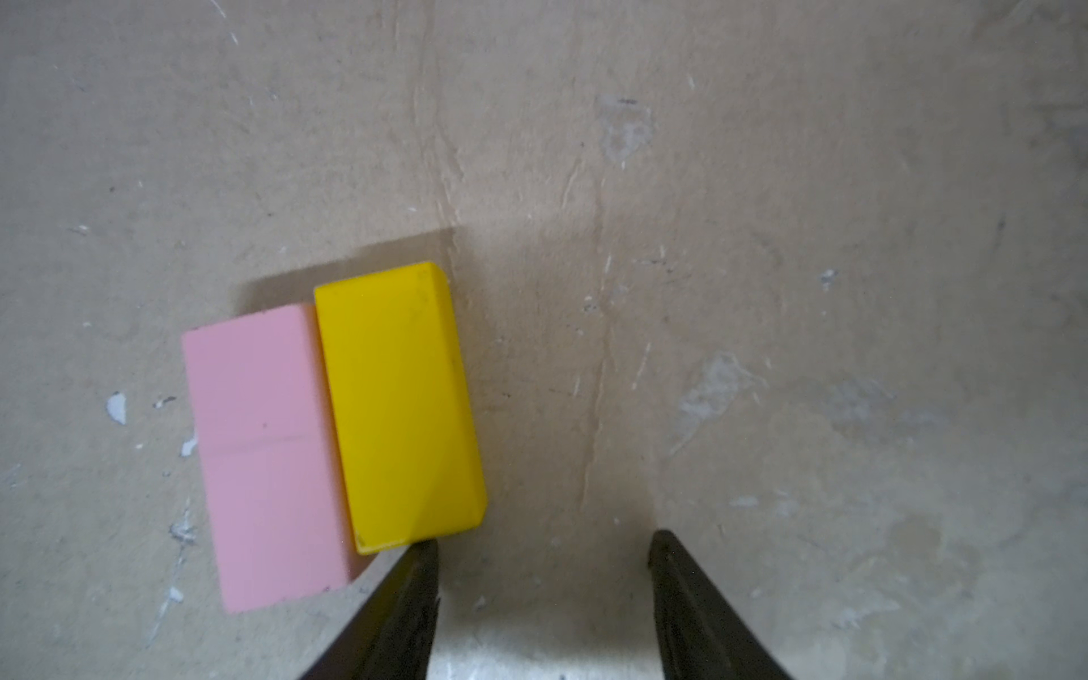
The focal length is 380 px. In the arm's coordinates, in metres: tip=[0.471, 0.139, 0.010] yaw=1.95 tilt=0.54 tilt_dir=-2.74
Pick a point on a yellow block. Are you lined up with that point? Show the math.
Yellow block: pixel (406, 433)
Spot straight below the gripper: (539, 548)
Gap right in the image ≈ -0.030 m
Gap up in the image ≈ 0.029 m
Image right, in the arm's axes = (cos(yaw), sin(yaw)) = (cos(1.95), sin(1.95)) = (-0.370, 0.929)
Image up, in the arm's axes = (-sin(yaw), cos(yaw)) = (-0.929, -0.370)
Move = gap right × image right + gap up × image up = -0.030 × (-0.370, 0.929) + 0.029 × (-0.929, -0.370) = (-0.016, -0.039) m
New position = tip + move = (0.471, 0.139) + (-0.016, -0.039) = (0.455, 0.100) m
Distance to move = √((-0.016)² + (-0.039)²) = 0.042 m
Lined up (within 0.02 m)? 0.042 ≥ 0.02, so no
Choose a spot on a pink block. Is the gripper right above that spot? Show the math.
Pink block: pixel (255, 366)
Spot straight below the gripper: (539, 548)
Gap right in the image ≈ -0.064 m
Gap up in the image ≈ 0.044 m
Image right, in the arm's axes = (cos(yaw), sin(yaw)) = (cos(1.95), sin(1.95)) = (-0.370, 0.929)
Image up, in the arm's axes = (-sin(yaw), cos(yaw)) = (-0.929, -0.370)
Move = gap right × image right + gap up × image up = -0.064 × (-0.370, 0.929) + 0.044 × (-0.929, -0.370) = (-0.017, -0.076) m
New position = tip + move = (0.471, 0.139) + (-0.017, -0.076) = (0.454, 0.063) m
Distance to move = √((-0.017)² + (-0.076)²) = 0.078 m
Lined up (within 0.02 m)? 0.078 ≥ 0.02, so no
